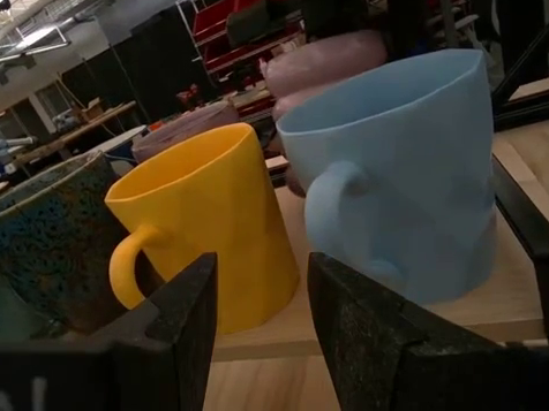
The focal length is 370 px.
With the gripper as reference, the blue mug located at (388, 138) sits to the right.
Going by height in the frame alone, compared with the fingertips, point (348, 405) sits lower.
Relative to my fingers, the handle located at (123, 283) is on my left.
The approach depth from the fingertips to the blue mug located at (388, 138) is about 4.1 cm.
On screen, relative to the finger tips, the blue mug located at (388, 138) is higher.
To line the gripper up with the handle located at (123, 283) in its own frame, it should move 6.1 cm left and 3.5 cm down.
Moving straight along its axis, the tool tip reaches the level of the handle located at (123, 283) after 5.1 cm.
